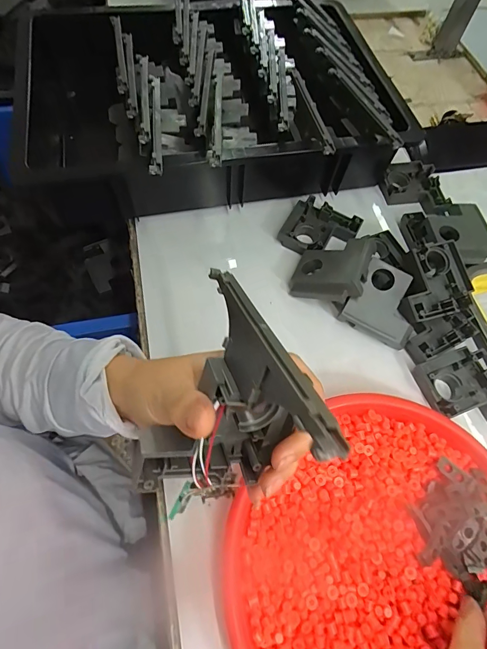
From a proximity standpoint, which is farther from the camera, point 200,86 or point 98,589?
point 200,86

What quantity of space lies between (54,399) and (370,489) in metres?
0.260

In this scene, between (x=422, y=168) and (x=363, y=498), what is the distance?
0.435m

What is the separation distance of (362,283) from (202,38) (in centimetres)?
35.2

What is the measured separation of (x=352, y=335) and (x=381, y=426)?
0.101 meters

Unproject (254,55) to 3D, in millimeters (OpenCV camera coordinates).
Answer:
(13, -333, 438)

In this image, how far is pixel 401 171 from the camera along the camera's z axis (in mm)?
497

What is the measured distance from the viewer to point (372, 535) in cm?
30.4

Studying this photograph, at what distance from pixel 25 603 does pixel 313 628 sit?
0.662 ft

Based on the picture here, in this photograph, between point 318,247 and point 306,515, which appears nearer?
point 306,515

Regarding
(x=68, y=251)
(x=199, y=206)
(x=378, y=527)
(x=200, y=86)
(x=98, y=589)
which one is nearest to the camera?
(x=98, y=589)

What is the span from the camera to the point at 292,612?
28.6cm

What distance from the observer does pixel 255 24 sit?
45.4 cm

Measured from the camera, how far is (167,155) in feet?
1.250

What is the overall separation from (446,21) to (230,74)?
490mm

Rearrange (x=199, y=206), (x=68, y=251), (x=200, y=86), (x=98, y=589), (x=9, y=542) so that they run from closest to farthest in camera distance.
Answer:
1. (x=9, y=542)
2. (x=98, y=589)
3. (x=200, y=86)
4. (x=199, y=206)
5. (x=68, y=251)

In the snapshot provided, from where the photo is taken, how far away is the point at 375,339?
401 mm

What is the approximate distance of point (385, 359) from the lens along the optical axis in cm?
39.4

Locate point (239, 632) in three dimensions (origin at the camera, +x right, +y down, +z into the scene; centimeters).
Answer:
(-0.2, 22.5, 28.5)

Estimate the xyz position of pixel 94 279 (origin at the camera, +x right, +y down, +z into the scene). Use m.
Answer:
(-0.300, -0.091, 0.745)

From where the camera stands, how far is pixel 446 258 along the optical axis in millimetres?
393

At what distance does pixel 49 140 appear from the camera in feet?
1.924

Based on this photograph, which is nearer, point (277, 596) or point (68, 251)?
point (277, 596)
